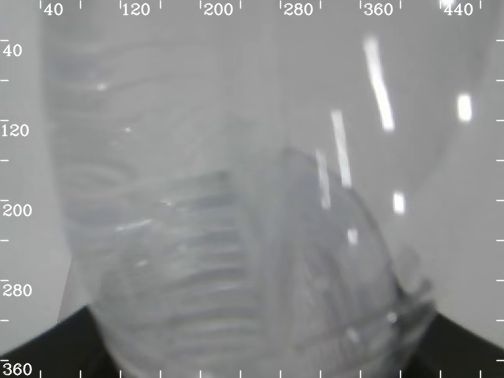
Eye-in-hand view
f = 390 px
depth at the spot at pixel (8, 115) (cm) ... 38.8
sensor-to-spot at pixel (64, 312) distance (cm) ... 43.5
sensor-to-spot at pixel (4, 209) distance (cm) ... 37.5
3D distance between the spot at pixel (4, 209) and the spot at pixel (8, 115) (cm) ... 9.3
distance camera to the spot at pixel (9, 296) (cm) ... 37.2
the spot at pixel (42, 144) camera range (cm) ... 43.8
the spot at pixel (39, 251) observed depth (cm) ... 41.9
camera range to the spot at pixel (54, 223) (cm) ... 44.9
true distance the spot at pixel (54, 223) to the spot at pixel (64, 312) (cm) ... 10.1
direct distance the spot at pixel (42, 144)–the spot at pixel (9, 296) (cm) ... 16.4
